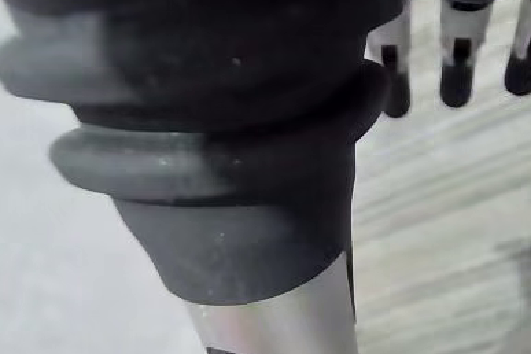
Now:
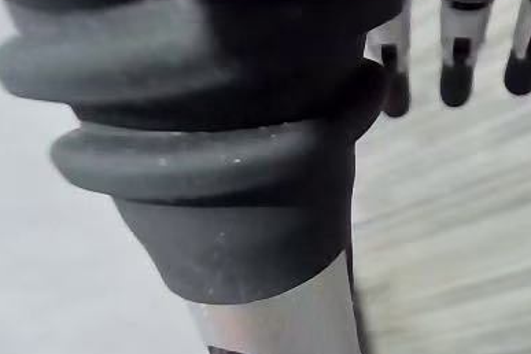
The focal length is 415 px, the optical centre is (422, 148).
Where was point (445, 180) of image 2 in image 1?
[402, 175]
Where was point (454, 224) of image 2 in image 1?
[411, 219]
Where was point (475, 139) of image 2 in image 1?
[433, 133]
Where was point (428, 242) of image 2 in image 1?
[384, 238]
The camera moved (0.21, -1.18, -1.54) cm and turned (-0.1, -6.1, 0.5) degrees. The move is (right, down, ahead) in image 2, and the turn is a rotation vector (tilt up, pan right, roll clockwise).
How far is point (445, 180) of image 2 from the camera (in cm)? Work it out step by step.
In image 1: (402, 175)
Lens distortion: small
Without the rotation = (402, 175) rotated by (0.1, 6.1, -0.5) degrees = (446, 174)
Disparity in y = 174 - 180 = -6 px, too small to triangulate
Depth ≈ 69.3 cm
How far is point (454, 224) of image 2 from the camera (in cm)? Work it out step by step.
In image 1: (411, 219)
Lens distortion: small
Without the rotation = (411, 219) rotated by (0.1, 6.1, -0.5) degrees = (456, 218)
Disparity in y = 218 - 224 = -6 px, too small to triangulate
Depth ≈ 67.2 cm
